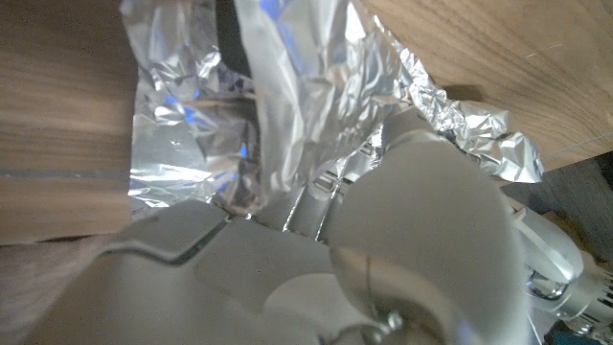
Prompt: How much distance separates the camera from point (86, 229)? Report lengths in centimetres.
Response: About 32.1 cm.

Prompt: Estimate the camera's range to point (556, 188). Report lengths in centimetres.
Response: About 141.7 cm.

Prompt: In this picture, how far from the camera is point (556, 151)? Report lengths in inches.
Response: About 13.8 in.

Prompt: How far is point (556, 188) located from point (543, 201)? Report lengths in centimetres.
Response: About 10.5 cm.

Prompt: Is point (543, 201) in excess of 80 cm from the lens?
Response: Yes.

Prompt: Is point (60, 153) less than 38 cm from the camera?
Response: Yes.

